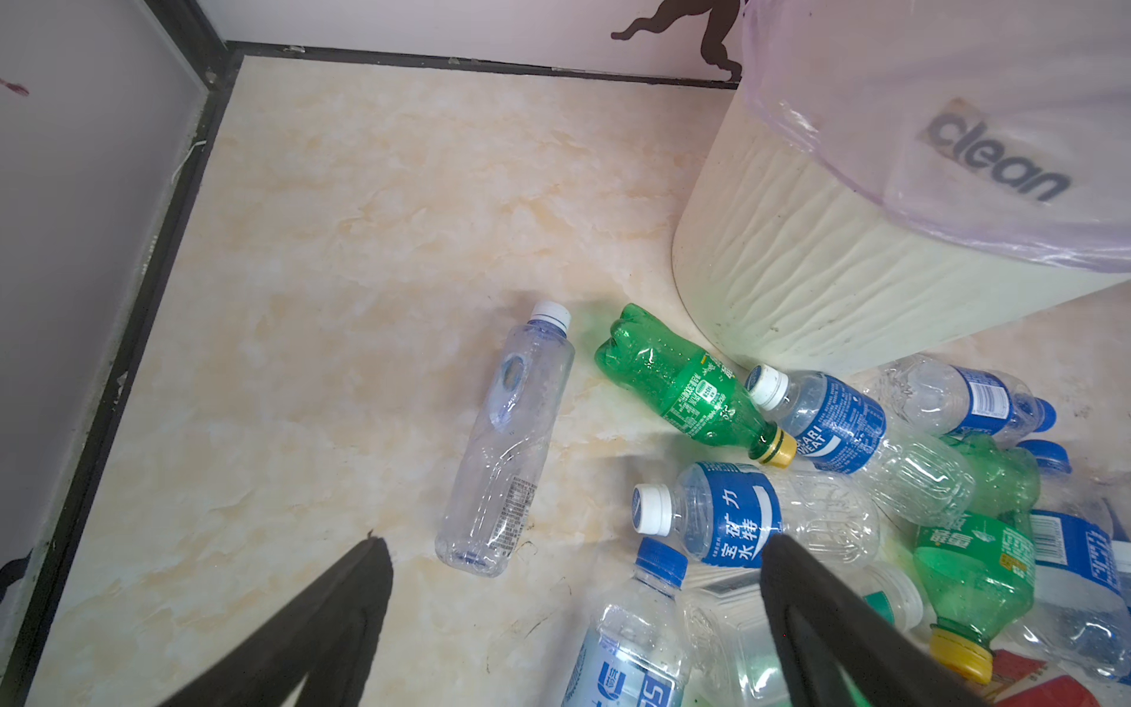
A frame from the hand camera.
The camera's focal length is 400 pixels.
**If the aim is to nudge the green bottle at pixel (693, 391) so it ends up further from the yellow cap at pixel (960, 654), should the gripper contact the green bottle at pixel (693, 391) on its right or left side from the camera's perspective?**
right

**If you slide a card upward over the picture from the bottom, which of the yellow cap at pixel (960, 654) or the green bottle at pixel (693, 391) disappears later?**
the green bottle

